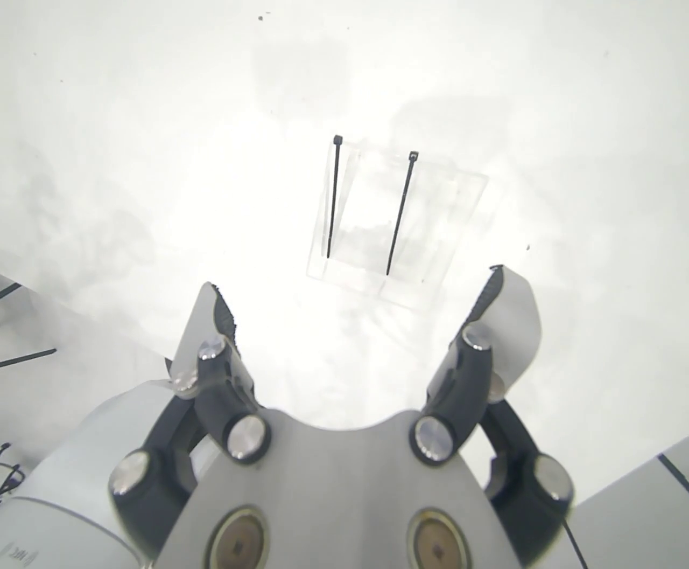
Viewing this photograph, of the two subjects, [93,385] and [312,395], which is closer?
[312,395]

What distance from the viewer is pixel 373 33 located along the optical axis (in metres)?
0.148

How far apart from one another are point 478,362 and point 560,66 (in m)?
0.174

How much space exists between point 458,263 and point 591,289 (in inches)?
3.68

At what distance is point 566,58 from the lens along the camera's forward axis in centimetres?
13.3

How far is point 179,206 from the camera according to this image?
0.753ft

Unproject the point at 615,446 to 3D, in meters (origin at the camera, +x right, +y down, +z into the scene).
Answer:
(0.226, 0.159, 0.211)

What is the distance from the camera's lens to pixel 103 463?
362mm

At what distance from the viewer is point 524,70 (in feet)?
0.459

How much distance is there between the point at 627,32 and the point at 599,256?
12.6 cm

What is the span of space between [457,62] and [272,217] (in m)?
0.172

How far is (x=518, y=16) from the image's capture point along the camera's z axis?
13.1cm

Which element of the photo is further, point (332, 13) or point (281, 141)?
point (281, 141)

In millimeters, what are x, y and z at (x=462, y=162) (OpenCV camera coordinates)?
(71, -72, 165)

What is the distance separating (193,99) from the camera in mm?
187

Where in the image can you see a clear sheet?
[456,215]

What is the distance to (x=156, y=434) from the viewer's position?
0.073 m
